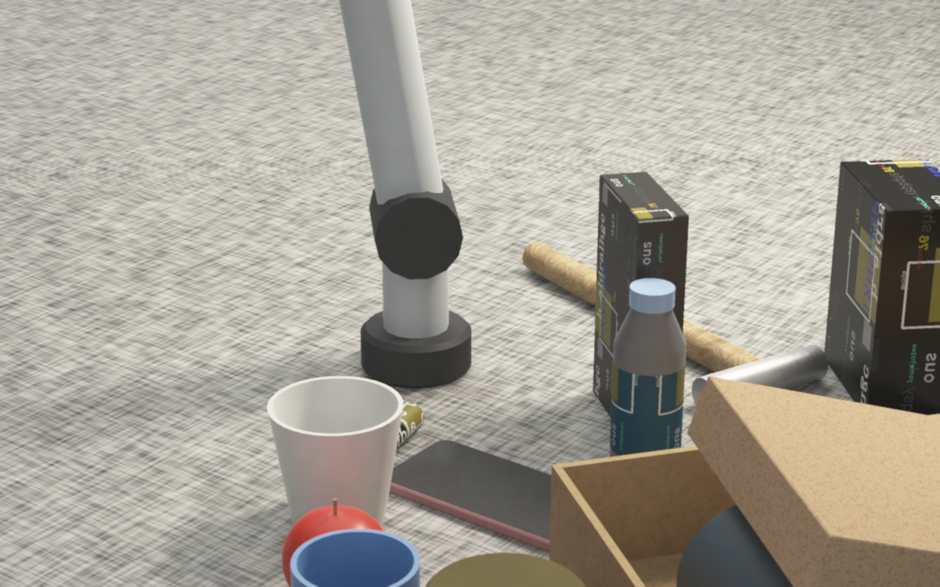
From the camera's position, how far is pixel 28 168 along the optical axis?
1866 millimetres

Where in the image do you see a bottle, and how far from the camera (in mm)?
(648, 373), 1229 mm

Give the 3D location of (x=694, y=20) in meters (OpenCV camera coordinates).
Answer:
(0.293, -0.358, 2.430)

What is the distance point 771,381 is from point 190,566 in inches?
18.22

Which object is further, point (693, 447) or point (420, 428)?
point (420, 428)

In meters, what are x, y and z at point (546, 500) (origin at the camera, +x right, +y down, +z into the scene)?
(0.050, 0.136, 1.219)

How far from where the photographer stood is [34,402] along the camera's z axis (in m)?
1.371

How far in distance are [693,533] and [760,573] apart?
0.167 metres

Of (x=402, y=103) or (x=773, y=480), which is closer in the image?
(x=773, y=480)

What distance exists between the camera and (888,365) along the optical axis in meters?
1.333

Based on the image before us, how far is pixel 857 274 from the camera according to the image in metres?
1.354

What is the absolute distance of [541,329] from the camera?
1.497 meters

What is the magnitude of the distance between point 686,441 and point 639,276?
0.136 m

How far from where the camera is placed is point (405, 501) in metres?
1.234

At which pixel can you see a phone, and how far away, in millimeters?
[479, 490], 1231 millimeters

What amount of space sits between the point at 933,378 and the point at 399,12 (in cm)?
46.4

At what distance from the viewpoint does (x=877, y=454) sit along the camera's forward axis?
1.042 metres

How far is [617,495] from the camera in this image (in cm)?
113.8
